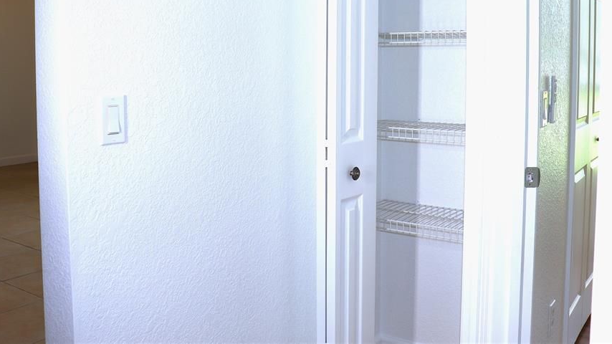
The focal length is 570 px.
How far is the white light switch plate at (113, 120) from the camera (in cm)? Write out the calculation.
Edge pixels: (114, 97), (114, 144)
True size ≈ 11.7 cm
Size in the image = 144 - 97 = 47 px
Distance = focal length * true size / size in the image = 570 * 11.7 / 47 = 141.9 cm
